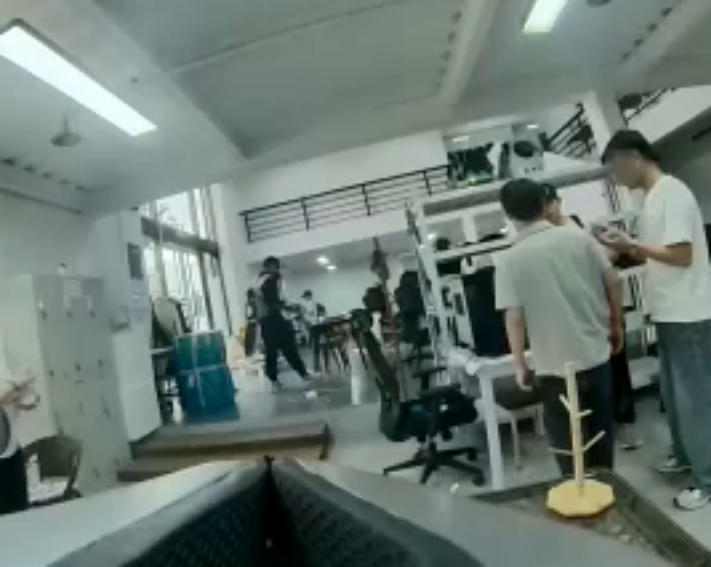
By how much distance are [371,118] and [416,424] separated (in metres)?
2.514

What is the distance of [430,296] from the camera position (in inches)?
124.24

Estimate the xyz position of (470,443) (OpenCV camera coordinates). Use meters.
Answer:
(0.801, 1.086, 2.682)

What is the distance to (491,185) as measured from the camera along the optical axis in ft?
9.469

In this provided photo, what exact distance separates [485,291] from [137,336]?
10.137ft

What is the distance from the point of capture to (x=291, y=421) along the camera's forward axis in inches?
132.16

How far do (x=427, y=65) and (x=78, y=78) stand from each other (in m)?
2.384

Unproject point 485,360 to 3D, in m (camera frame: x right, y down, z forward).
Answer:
(0.684, 0.401, 2.091)

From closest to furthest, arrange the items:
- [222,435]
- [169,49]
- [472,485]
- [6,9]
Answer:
[6,9] < [169,49] < [472,485] < [222,435]

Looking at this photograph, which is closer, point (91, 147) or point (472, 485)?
point (472, 485)

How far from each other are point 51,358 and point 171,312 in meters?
2.322

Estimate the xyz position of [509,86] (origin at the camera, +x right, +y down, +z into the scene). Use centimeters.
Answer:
(143.3, -173.7, 336.7)

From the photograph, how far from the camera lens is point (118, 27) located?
1425mm

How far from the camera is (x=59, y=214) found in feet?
10.227

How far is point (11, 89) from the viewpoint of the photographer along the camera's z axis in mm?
1688

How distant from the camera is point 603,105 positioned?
3.284m

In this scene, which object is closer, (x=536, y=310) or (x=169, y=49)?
(x=536, y=310)

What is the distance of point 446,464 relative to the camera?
2365mm

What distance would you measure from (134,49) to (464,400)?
2.588 metres

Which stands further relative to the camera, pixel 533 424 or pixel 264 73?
pixel 533 424

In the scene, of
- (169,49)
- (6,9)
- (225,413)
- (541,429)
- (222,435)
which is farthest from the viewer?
(225,413)

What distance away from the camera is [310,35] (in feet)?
7.134

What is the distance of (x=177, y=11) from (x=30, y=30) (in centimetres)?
79.0
